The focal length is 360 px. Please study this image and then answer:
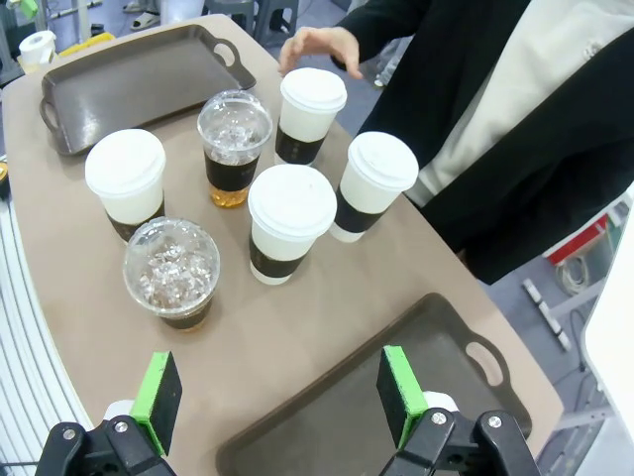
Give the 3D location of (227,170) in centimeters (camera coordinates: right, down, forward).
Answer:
(-11.2, -9.5, 42.9)

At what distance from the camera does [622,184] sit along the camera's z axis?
36.7cm

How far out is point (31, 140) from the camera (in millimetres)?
478

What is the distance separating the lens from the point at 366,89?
2.25 metres

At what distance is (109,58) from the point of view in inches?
23.73

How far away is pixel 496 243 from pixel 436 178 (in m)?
0.16

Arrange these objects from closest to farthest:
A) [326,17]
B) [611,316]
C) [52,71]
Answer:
[52,71] < [611,316] < [326,17]

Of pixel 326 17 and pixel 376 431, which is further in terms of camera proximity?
pixel 326 17

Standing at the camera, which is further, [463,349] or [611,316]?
[611,316]

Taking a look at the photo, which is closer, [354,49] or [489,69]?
[489,69]

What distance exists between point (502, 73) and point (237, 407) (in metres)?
0.57

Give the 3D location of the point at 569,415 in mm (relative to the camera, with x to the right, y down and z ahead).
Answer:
(714, 477, 757)

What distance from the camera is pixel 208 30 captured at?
0.74 meters

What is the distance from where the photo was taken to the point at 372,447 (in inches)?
15.84

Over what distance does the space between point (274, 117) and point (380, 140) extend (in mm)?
282

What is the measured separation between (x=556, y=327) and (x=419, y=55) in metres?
1.89

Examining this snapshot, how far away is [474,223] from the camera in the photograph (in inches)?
23.16

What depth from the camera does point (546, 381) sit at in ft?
1.68

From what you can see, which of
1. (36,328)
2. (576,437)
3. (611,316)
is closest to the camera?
(36,328)

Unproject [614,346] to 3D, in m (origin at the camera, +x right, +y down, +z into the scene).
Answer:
(0.706, 0.237, 0.615)

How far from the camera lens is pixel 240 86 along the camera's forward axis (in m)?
0.65

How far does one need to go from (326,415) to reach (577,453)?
6.866 feet

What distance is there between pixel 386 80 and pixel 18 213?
2286 mm
